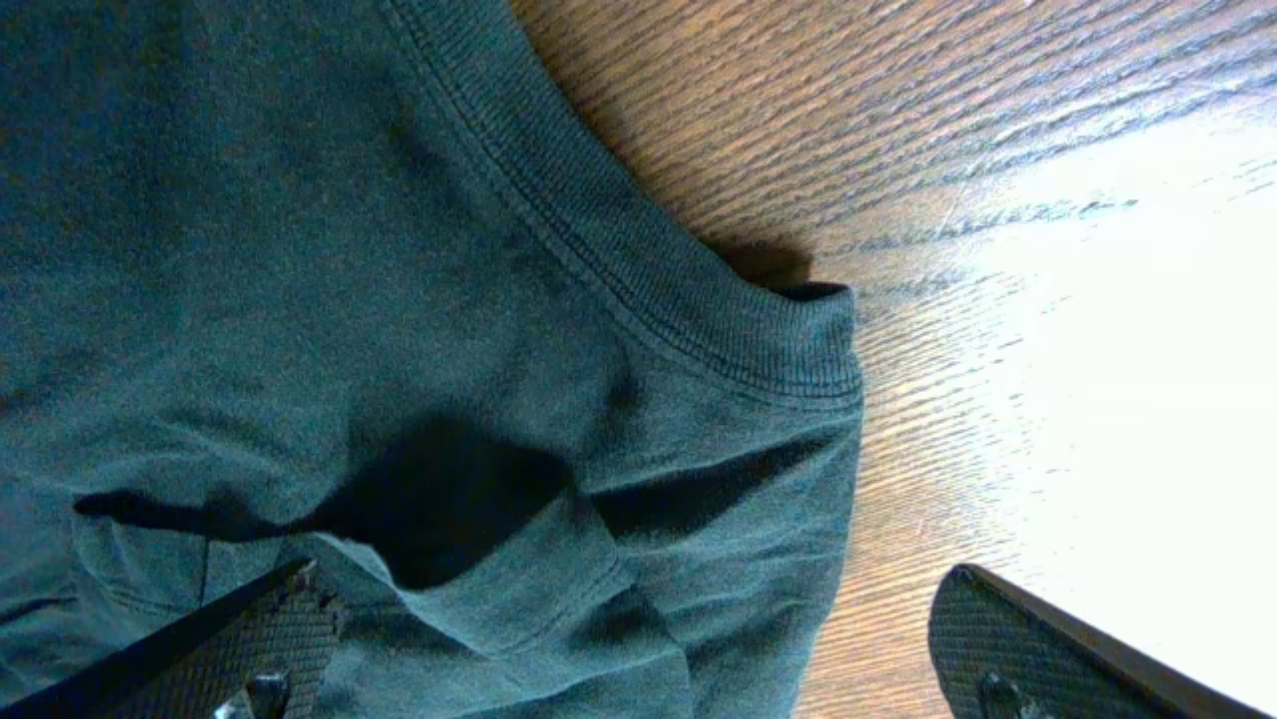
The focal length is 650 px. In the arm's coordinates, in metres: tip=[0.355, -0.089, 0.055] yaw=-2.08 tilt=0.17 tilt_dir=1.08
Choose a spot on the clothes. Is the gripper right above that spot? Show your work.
Clothes: pixel (302, 262)
Where the gripper would land: (672, 422)
Gap right in the picture ≈ -0.084 m
Gap up in the picture ≈ 0.030 m
Picture right, in the arm's axes = (cos(yaw), sin(yaw)) = (cos(-2.08), sin(-2.08)) = (-0.487, -0.873)
Picture up, in the arm's axes = (-sin(yaw), cos(yaw)) = (0.873, -0.487)
Move = gap right · picture right + gap up · picture up = -0.084 · (-0.487, -0.873) + 0.030 · (0.873, -0.487) = (0.067, 0.059) m
Target = tip + move = (0.355, -0.089) + (0.067, 0.059) = (0.422, -0.030) m
Length of the move = √(0.067² + 0.059²) = 0.089 m
Lined up (within 0.02 m)? 0.089 ≥ 0.02, so no
